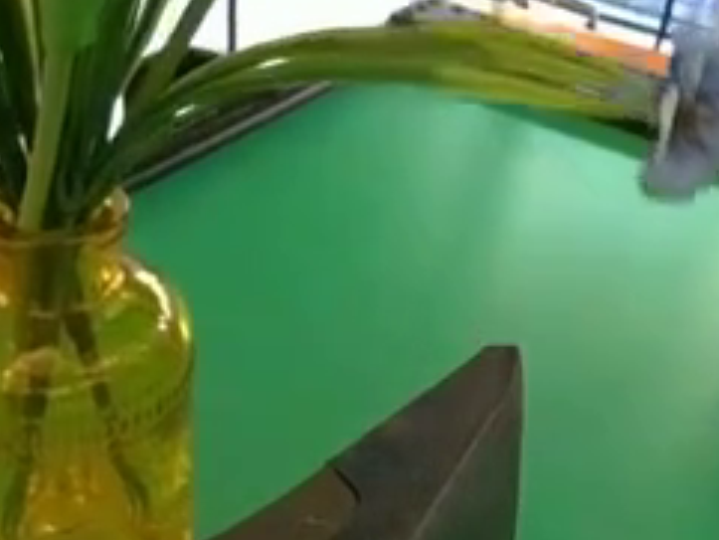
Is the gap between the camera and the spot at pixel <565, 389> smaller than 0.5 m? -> Yes.
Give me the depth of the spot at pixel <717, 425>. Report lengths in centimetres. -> It's 39.5 cm away.
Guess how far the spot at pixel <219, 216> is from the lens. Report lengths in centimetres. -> 50.7 cm.
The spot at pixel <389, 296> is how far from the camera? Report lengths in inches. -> It's about 18.1 in away.
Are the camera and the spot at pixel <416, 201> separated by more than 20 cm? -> Yes.
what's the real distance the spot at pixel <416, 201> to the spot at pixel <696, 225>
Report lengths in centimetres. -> Straight line: 16.4 cm.
